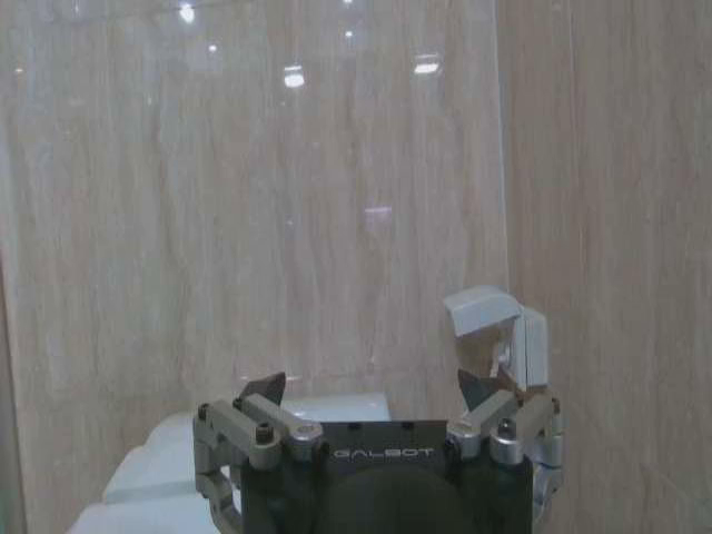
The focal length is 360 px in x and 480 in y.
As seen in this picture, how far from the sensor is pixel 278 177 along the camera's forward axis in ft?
2.390

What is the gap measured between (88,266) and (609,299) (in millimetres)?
913

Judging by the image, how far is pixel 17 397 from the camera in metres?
0.759

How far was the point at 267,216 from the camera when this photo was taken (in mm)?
732

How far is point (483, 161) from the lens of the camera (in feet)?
2.369

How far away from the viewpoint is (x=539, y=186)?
588 millimetres

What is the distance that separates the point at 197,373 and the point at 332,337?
28.4 centimetres

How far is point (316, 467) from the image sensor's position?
134 mm

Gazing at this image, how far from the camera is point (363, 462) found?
13.4cm

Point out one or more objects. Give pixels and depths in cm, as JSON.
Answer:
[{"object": "white wall box", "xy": [502, 335], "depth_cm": 62.4}]

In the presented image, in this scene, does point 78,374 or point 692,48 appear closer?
point 692,48

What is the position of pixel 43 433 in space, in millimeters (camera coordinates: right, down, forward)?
(-655, 251, 759)

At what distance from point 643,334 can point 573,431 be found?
201 mm

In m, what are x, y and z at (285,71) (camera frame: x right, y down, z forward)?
(-0.141, -0.301, 0.720)

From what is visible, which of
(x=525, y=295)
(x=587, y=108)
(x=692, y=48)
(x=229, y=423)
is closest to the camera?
(x=229, y=423)

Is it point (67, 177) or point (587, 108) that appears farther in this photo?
point (67, 177)

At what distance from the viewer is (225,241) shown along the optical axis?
736 millimetres

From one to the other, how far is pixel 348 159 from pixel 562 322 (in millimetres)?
437
